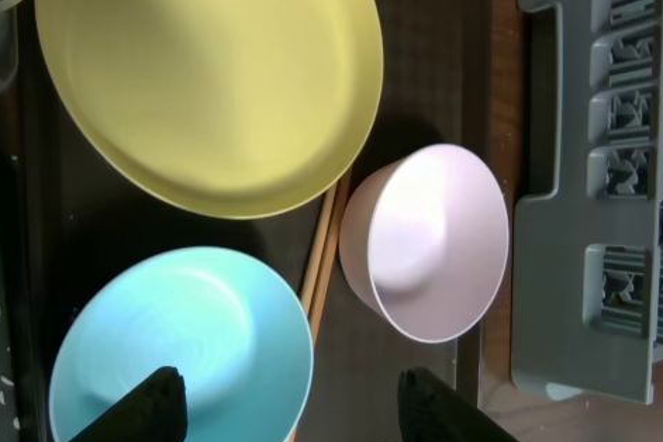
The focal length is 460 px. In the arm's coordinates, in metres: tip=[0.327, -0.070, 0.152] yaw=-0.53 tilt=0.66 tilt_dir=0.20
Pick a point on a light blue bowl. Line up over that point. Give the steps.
Light blue bowl: at (199, 313)
Going straight down, the gripper lands at: (132, 286)
Offset right in the picture ≈ 0.036 m
Offset up in the picture ≈ -0.017 m
Picture right, in the arm's axes = (cos(yaw), sin(yaw)) = (cos(-0.53), sin(-0.53)) = (0.863, -0.506)
Picture up, in the arm's axes = (-sin(yaw), cos(yaw)) = (0.506, 0.863)
Move = offset right * picture right + offset up * picture up = 0.036 * (0.863, -0.506) + (-0.017) * (0.506, 0.863) = (0.022, -0.033) m
Goal = tip + move = (0.327, -0.070) + (0.022, -0.033) = (0.349, -0.103) m
Length of the move = sqrt(0.022^2 + (-0.033)^2) = 0.040 m
Lined up to begin with (within 0.02 m)? 0.040 >= 0.02, so no
